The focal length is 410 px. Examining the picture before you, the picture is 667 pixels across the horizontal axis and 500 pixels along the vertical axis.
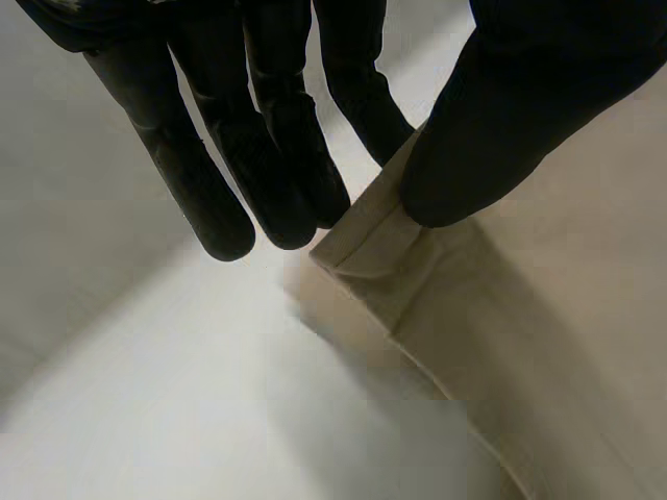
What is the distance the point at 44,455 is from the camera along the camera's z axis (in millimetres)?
417

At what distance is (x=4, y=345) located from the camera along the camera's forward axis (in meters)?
0.615

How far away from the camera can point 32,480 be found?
0.396 meters

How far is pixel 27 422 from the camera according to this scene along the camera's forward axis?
1.587ft

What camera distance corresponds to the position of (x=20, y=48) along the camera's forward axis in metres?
0.541

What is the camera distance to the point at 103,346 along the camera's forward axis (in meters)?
0.528
